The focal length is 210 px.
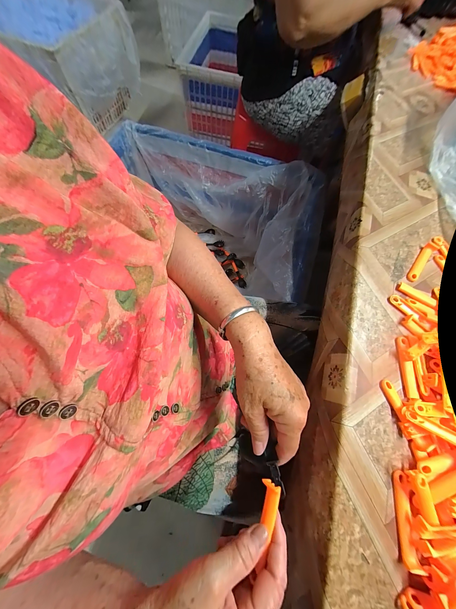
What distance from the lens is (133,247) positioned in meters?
0.18

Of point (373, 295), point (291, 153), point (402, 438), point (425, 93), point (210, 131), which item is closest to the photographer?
point (402, 438)

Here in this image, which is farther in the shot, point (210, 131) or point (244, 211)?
point (210, 131)

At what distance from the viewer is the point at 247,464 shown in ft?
1.15

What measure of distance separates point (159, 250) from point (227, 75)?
117.6 centimetres

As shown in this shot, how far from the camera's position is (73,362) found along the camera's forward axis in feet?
0.48

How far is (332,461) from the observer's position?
0.23 meters

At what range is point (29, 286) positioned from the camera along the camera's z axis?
12.6 centimetres

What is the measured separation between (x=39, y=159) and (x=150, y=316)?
0.413 ft

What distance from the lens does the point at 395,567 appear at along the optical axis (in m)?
0.20

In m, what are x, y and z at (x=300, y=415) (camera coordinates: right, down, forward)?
(0.070, 0.107, 0.198)

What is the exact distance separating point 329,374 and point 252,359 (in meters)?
0.15

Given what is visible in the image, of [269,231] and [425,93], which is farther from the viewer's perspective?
[269,231]

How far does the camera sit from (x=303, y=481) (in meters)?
0.27

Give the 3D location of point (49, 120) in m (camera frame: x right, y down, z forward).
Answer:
(-0.113, -0.116, 0.130)

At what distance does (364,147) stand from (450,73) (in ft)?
1.10

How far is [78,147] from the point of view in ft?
0.47

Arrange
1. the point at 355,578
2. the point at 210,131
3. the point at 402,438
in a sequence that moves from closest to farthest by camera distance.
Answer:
1. the point at 355,578
2. the point at 402,438
3. the point at 210,131

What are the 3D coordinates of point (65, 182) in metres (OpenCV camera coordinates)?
(-0.113, -0.085, 0.142)

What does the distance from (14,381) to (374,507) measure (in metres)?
0.34

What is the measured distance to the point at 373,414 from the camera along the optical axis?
0.814ft

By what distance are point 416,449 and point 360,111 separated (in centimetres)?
66.8

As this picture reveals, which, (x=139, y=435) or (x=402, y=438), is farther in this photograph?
(x=402, y=438)
